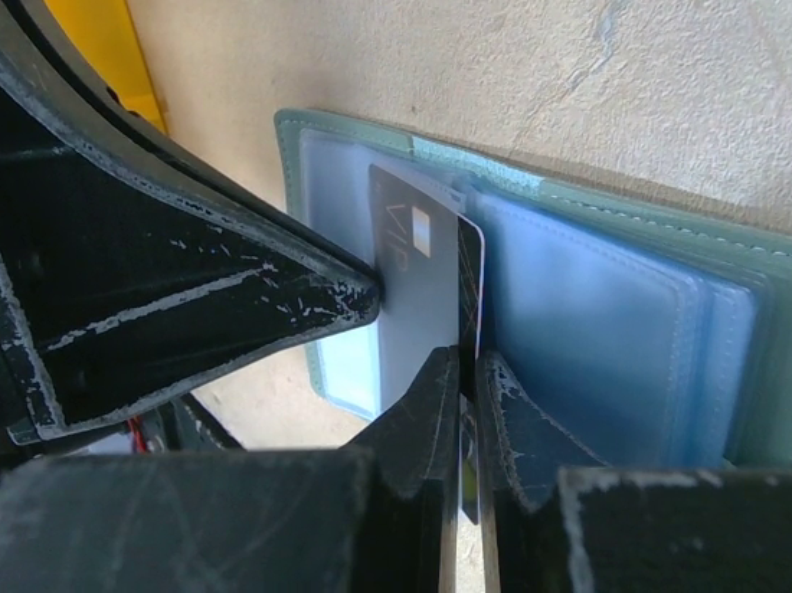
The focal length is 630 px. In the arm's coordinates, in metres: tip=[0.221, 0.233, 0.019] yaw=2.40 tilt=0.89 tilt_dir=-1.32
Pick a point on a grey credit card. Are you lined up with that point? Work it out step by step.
Grey credit card: at (415, 225)
Going straight down, the gripper lands at: (505, 349)
Gap right in the image ≈ -0.023 m
Gap up in the image ≈ 0.029 m
Image right, in the arm's axes = (cos(yaw), sin(yaw)) = (cos(2.40), sin(2.40)) = (-0.737, 0.675)
Image up, in the arm's axes = (-sin(yaw), cos(yaw)) = (-0.675, -0.737)
Move = gap right × image right + gap up × image up = -0.023 × (-0.737, 0.675) + 0.029 × (-0.675, -0.737) = (-0.003, -0.037) m
Target = tip + move = (0.221, 0.233) + (-0.003, -0.037) = (0.218, 0.196) m
Length of the move = √((-0.003)² + (-0.037)²) = 0.037 m
Lined up (within 0.02 m)? 0.037 ≥ 0.02, so no
